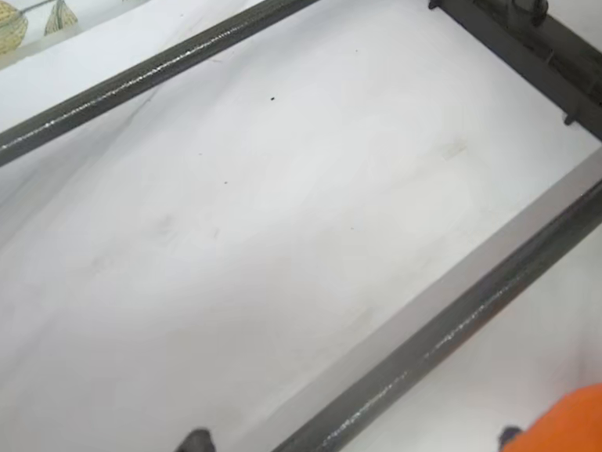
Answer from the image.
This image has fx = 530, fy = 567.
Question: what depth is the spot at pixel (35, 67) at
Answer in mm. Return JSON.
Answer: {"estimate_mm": 300}

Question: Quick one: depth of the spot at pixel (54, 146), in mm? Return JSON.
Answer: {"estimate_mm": 272}

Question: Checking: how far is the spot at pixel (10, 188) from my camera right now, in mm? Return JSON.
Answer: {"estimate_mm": 262}

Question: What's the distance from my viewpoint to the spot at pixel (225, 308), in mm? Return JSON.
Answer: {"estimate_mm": 223}

